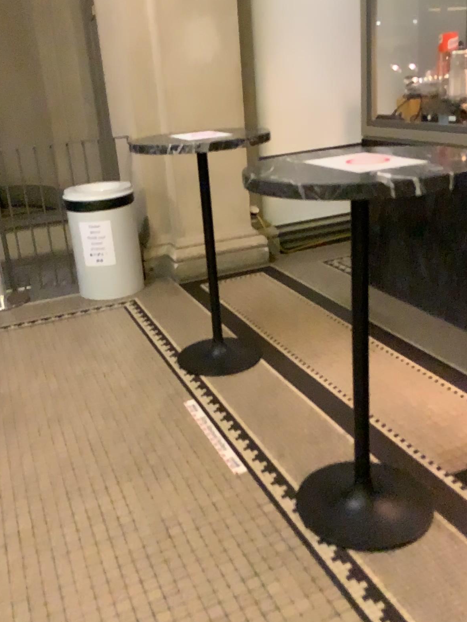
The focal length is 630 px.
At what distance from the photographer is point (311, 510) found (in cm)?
205

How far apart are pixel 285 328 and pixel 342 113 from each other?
89.9 inches

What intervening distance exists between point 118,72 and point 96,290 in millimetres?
1661

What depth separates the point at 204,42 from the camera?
407 cm

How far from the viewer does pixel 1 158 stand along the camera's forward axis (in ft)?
15.1

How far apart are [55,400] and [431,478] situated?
5.47 feet

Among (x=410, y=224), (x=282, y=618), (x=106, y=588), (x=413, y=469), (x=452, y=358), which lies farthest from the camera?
(x=410, y=224)

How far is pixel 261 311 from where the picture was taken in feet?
12.3

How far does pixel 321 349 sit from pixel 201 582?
158 centimetres

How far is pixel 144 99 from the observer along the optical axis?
423cm

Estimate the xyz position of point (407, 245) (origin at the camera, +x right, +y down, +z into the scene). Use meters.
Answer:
(1.01, -0.38, 3.61)

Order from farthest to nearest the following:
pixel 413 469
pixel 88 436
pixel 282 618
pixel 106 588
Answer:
pixel 88 436, pixel 413 469, pixel 106 588, pixel 282 618

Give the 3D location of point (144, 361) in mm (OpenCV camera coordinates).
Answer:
(-452, 258, 3218)

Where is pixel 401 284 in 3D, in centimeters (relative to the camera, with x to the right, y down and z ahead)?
(100, -16, 372)

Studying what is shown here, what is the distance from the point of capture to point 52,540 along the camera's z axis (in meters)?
2.04

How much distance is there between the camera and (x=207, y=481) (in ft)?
7.44

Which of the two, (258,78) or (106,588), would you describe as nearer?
(106,588)

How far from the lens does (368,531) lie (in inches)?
76.6

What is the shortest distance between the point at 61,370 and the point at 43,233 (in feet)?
5.12

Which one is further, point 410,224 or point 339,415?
point 410,224

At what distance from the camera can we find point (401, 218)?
362cm

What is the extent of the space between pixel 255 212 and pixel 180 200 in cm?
57
